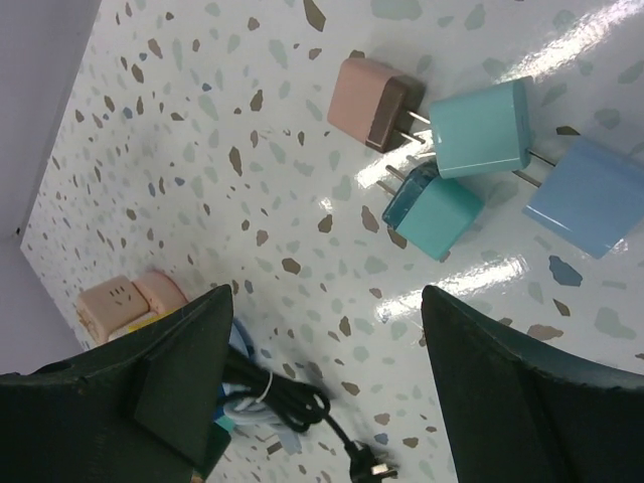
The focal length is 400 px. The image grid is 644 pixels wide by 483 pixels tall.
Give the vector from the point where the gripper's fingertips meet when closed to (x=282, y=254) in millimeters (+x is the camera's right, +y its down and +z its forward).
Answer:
(-41, -12, 201)

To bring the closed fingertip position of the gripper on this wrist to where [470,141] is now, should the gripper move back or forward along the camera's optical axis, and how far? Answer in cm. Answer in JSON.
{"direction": "forward", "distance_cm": 4.7}

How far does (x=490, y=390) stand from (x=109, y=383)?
7.6 centimetres

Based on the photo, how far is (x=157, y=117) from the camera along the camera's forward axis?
378 millimetres

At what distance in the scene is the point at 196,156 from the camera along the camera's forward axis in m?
0.367

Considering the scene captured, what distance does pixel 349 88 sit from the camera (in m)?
0.225

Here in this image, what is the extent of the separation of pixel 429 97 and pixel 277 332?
0.269 m

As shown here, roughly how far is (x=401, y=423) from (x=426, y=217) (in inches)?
8.20

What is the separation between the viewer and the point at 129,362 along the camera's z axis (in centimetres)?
7.8

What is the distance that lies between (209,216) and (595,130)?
320 millimetres

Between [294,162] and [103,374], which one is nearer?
[103,374]

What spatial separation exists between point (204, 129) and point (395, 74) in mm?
196

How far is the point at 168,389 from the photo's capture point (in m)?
0.092

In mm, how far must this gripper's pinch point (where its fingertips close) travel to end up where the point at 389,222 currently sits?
107

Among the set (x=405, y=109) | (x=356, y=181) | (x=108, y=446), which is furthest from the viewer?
(x=356, y=181)

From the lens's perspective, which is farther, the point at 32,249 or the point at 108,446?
the point at 32,249

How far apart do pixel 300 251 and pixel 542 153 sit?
19.6 cm

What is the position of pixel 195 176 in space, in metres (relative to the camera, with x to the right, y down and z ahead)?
(-0.129, -0.068, 0.379)

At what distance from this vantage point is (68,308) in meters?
0.771

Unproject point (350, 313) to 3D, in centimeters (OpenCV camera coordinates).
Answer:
(1.7, 5.5, 33.0)

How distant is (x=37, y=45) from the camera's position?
1.341 ft

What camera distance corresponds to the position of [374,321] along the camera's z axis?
318mm

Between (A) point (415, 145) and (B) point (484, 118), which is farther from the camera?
(A) point (415, 145)

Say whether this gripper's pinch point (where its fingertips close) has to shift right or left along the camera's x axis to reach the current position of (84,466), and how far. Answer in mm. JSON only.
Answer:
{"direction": "left", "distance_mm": 40}

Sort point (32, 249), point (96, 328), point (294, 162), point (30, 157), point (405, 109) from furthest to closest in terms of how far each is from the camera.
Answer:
point (32, 249), point (30, 157), point (96, 328), point (294, 162), point (405, 109)

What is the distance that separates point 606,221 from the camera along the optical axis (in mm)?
176

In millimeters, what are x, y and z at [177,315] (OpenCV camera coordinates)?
(-42, 19, 110)
